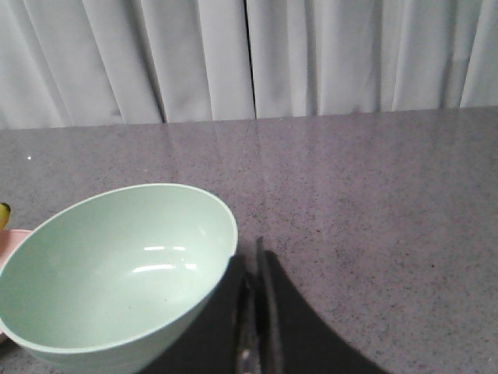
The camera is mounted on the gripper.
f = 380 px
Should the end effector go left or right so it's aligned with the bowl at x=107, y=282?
left
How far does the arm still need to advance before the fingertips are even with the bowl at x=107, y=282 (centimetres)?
around 23.8 centimetres
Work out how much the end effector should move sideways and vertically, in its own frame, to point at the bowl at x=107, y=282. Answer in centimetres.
left by 14.9 centimetres / down by 17.0 centimetres
